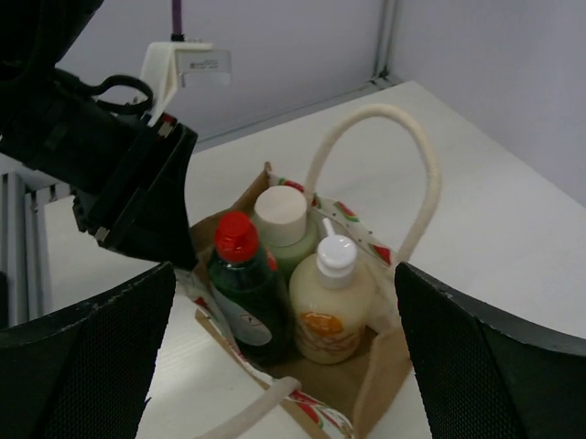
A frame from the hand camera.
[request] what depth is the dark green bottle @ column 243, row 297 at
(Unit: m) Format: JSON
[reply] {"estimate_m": 0.270}
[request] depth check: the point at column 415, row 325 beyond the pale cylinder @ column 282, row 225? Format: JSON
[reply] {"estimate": false}
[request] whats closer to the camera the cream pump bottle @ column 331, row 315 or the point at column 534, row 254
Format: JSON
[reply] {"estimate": "cream pump bottle @ column 331, row 315"}
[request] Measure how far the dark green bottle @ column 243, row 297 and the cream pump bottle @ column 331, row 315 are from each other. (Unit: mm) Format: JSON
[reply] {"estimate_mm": 75}
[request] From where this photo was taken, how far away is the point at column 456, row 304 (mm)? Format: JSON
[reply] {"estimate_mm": 101}
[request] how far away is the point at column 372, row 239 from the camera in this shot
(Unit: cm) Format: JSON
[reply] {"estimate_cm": 30.3}
